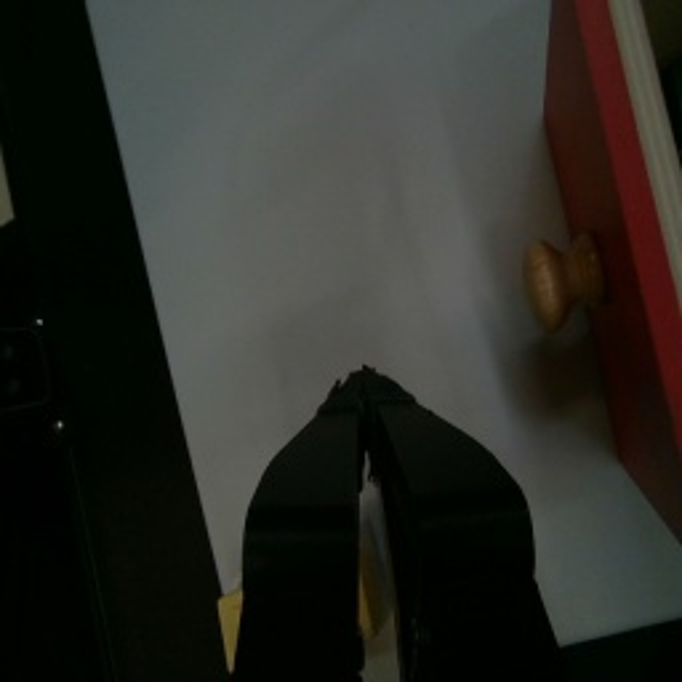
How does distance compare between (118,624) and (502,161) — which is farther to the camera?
(118,624)

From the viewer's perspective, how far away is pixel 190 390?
0.814 feet

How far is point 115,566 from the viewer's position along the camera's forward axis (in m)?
0.264

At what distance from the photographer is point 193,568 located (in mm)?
244

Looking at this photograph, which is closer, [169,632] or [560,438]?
[560,438]

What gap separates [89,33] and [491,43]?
0.265 meters

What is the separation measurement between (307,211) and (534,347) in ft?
0.410

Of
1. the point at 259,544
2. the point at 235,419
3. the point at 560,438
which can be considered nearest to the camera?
the point at 259,544

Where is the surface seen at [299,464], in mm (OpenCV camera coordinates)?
(-9, 20, 87)

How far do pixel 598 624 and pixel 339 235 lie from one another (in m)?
0.177

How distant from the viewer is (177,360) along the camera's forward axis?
252 mm

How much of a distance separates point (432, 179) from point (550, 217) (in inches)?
2.19

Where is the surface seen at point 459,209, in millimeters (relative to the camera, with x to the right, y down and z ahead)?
(56, -47, 203)

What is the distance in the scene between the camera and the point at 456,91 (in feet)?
0.671

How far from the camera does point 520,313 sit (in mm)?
192

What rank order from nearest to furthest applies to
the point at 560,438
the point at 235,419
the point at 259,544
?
the point at 259,544, the point at 560,438, the point at 235,419

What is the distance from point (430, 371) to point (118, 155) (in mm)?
227

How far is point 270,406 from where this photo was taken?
23.0 cm

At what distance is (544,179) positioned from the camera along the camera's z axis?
7.47 inches

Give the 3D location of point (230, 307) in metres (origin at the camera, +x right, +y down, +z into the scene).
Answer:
(-0.065, -0.014, 0.241)

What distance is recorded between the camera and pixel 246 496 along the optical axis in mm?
233

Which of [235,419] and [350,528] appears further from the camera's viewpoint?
[235,419]

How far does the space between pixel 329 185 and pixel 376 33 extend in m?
0.064
